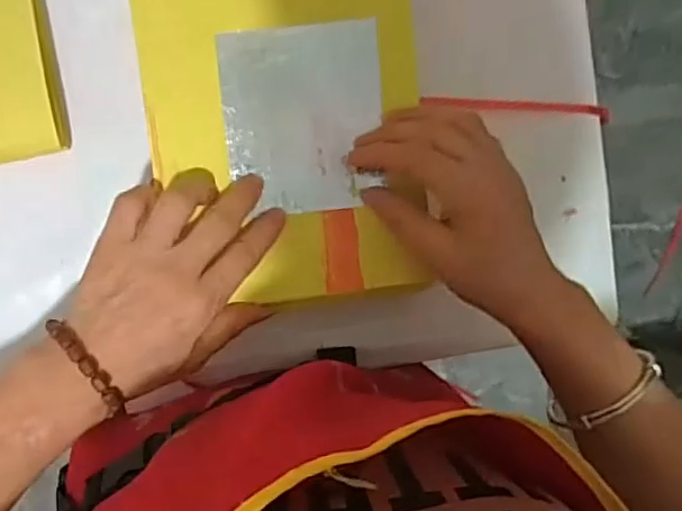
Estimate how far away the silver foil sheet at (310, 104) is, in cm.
37.3
